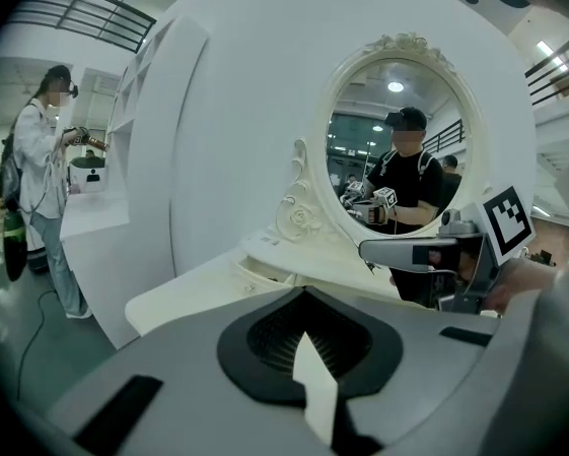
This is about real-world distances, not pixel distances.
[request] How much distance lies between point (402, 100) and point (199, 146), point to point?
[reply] 826 mm
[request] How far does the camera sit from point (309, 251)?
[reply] 461 mm
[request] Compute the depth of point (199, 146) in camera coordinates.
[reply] 623 mm
